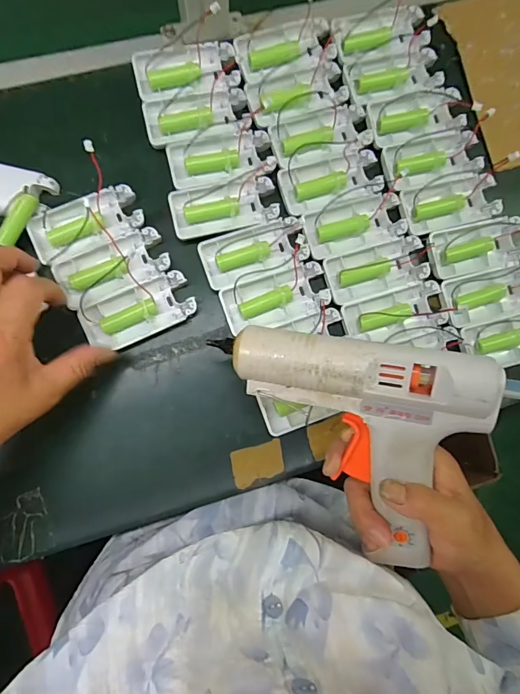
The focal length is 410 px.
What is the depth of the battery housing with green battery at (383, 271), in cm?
37.0
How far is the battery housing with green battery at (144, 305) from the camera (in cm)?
35.4
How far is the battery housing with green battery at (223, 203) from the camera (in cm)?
36.8
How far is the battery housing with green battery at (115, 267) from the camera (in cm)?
35.6
